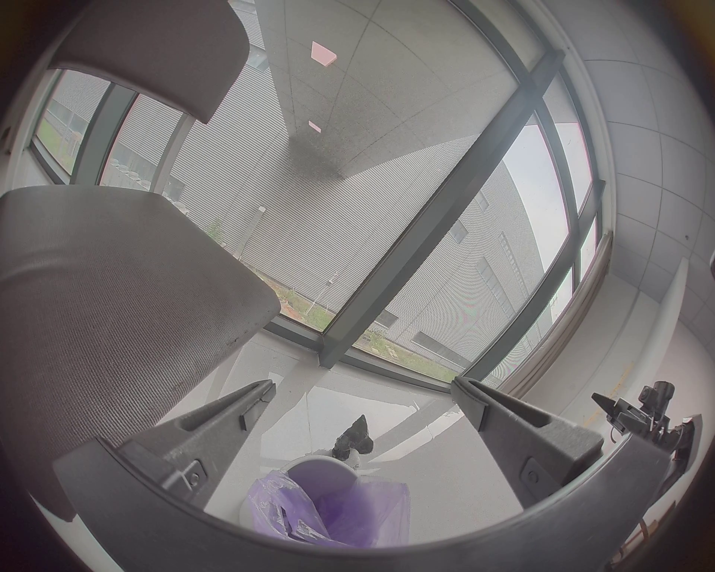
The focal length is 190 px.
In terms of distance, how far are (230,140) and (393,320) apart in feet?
3.37

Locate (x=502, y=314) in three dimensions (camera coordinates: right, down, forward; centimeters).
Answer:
(106.5, 21.1, 122.1)

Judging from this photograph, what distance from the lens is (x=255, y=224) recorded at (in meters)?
0.62

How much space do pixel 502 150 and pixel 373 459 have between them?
131.0 centimetres

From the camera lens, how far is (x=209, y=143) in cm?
45.4

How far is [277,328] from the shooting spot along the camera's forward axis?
76.8 cm

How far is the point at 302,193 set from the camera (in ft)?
2.02

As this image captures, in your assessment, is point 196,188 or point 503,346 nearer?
point 196,188

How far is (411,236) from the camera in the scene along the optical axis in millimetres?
743

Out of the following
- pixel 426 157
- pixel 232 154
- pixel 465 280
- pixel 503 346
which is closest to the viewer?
pixel 232 154

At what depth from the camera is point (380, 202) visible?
27.55 inches

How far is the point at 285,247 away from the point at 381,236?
14.86 inches

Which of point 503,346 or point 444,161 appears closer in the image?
point 444,161

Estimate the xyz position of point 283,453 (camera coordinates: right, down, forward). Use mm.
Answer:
(-209, 469, 413)

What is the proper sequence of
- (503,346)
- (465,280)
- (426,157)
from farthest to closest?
(503,346), (465,280), (426,157)

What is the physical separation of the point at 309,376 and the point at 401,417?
54.0 cm

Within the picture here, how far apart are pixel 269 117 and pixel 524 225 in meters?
1.40

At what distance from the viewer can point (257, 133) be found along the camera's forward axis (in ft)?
1.59

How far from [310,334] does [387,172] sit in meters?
0.75

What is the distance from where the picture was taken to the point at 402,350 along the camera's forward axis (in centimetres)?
108.3

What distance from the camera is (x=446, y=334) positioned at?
112.7 centimetres

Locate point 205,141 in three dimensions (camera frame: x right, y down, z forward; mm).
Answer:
(-519, -493, 444)

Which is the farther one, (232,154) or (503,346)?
(503,346)
